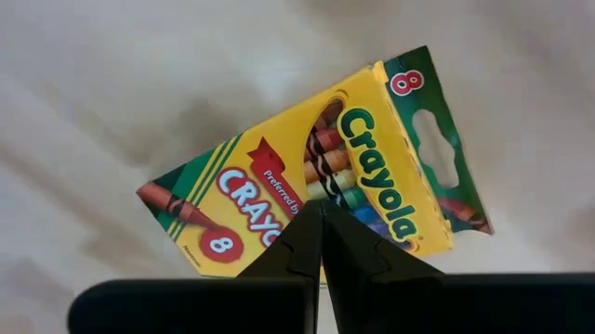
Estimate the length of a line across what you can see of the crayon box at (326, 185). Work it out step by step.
Actual size ≈ 9.7 cm
Edges: (173, 239), (422, 152)
Size in the image = √((422 − 173)² + (239 − 152)²) = 264 px
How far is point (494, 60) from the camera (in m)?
0.089
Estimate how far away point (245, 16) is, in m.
0.093
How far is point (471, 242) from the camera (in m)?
0.114
